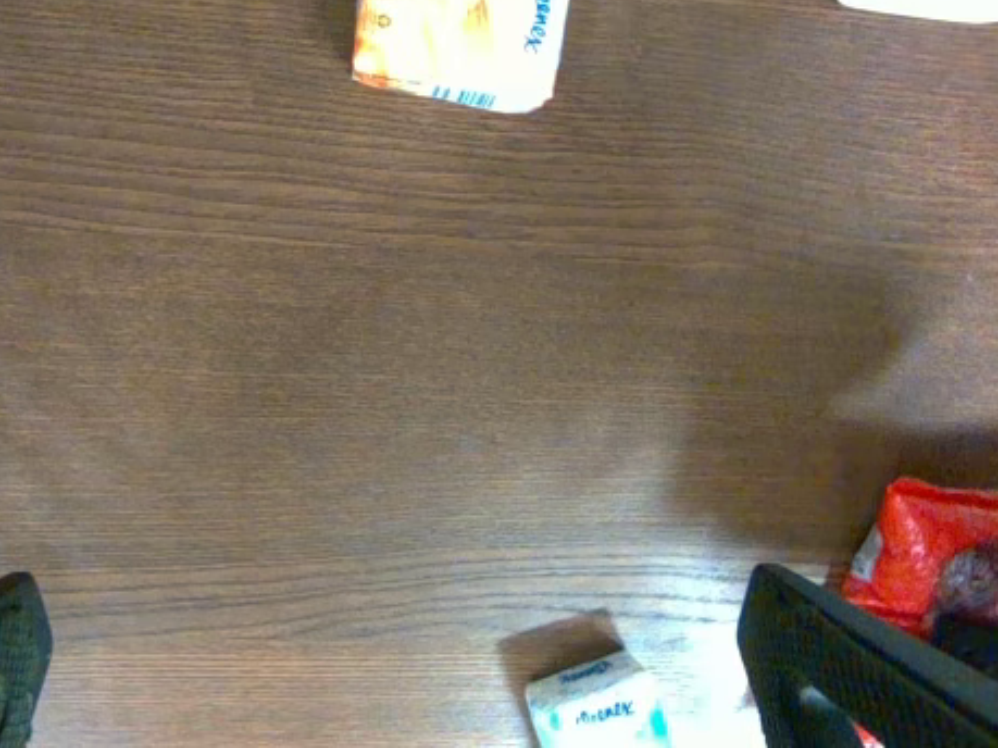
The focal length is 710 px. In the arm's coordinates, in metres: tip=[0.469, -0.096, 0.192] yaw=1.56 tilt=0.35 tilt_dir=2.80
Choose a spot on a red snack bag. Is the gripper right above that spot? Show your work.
Red snack bag: at (975, 553)
Spot straight below the gripper: (339, 381)
Offset right in the picture ~ 0.269 m
Offset up in the picture ~ -0.072 m
Picture right, in the arm's axes = (cos(yaw), sin(yaw)) = (cos(1.56), sin(1.56)) = (0.011, 1.000)
Picture up, in the arm's axes = (-sin(yaw), cos(yaw)) = (-1.000, 0.011)
Move = offset right * picture right + offset up * picture up = 0.269 * (0.011, 1.000) + (-0.072) * (-1.000, 0.011) = (0.075, 0.268) m
Target = tip + move = (0.469, -0.096) + (0.075, 0.268) = (0.544, 0.172) m
Distance to move = sqrt(0.075**2 + 0.268**2) = 0.278 m
Lined up (within 0.02 m)? 0.278 >= 0.02, so no
